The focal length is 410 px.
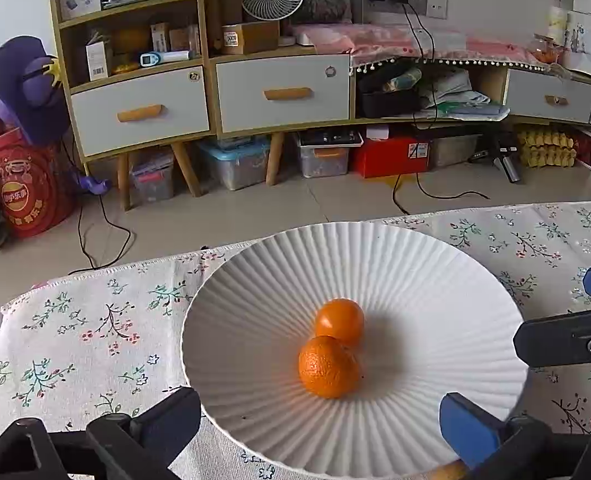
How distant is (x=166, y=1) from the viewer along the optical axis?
869 mm

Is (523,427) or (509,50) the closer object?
(523,427)

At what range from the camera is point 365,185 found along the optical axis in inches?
47.97

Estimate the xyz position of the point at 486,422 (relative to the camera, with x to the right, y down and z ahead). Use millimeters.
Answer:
(54, 50, 99)

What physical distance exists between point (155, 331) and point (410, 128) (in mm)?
1131

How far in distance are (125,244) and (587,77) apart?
5.729 ft

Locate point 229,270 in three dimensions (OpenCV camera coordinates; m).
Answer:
(-0.046, 0.021, 0.286)

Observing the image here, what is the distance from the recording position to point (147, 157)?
3.746 feet

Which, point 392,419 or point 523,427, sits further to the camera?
point 392,419

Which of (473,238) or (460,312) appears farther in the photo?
(473,238)

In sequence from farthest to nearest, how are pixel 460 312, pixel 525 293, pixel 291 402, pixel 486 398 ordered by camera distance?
pixel 525 293, pixel 460 312, pixel 291 402, pixel 486 398

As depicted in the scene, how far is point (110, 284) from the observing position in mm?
343

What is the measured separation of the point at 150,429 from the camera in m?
0.098

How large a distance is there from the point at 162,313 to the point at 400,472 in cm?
21.8

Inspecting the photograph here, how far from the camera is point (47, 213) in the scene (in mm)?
1105

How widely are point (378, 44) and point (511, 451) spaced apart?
116.3 cm

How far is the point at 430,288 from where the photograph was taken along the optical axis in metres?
0.281

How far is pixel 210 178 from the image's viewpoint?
1.261 m

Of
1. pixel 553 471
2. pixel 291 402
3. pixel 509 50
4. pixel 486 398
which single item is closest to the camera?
pixel 553 471

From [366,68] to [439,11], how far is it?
0.515 m

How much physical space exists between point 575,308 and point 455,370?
161 mm

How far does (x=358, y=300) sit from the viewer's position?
0.292m

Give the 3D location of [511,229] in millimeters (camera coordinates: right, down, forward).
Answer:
(225, -17, 392)
